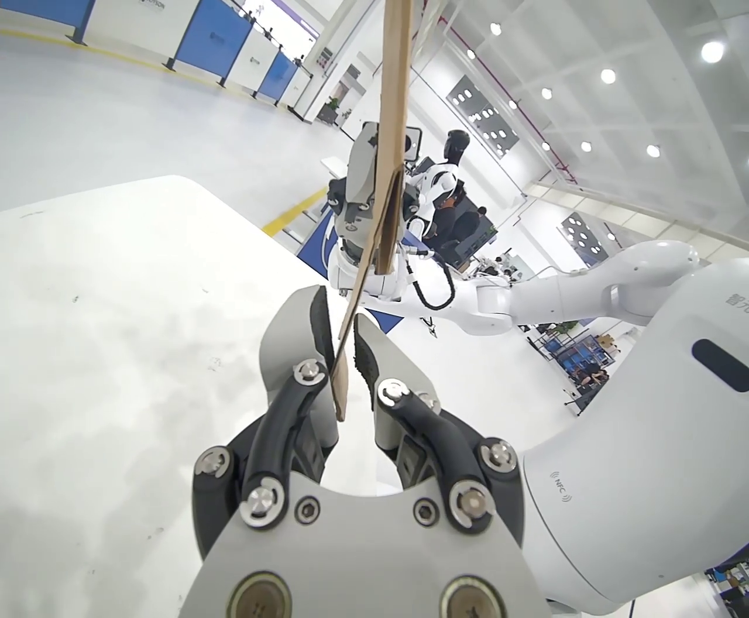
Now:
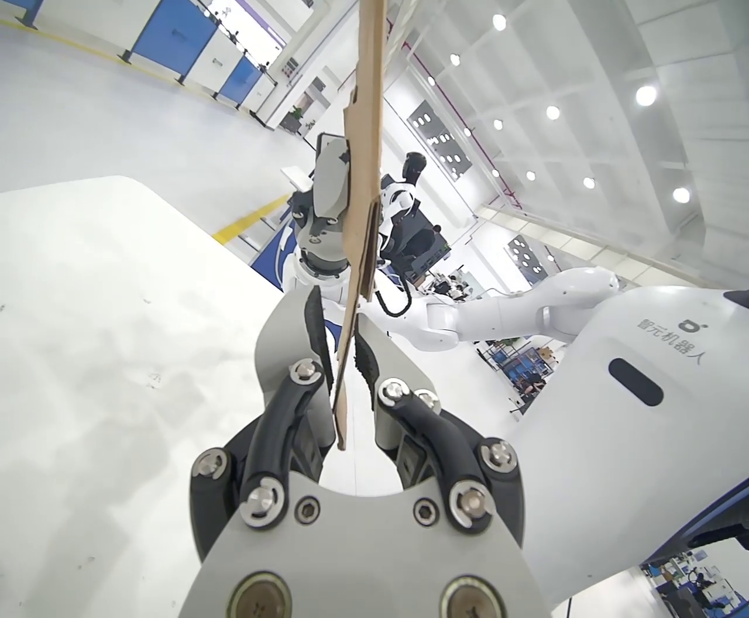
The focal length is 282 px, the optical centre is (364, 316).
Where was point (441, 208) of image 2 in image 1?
[486, 188]
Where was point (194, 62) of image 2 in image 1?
[233, 63]
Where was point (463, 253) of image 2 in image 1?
[510, 235]
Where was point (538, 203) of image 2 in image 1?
[595, 176]
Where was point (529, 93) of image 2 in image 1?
[581, 56]
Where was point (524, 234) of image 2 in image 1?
[579, 211]
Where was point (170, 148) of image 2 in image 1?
[216, 149]
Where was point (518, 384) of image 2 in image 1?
[574, 374]
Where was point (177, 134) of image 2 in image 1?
[221, 136]
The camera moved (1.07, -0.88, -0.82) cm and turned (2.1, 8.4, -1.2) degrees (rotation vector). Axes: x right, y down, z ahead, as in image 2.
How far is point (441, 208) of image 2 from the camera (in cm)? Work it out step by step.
Match in image 1: (486, 188)
Lens distortion: small
Corrected for the turn = (486, 188) rotated by (-2.1, -8.4, 1.2) degrees = (440, 208)
Disparity in x = 440 - 441 = -1 px, too small to triangulate
Estimated depth ≈ 689.0 cm
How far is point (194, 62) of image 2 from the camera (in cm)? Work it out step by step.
Match in image 1: (233, 63)
Lens distortion: too large to triangulate
Estimated depth ≈ 371.7 cm
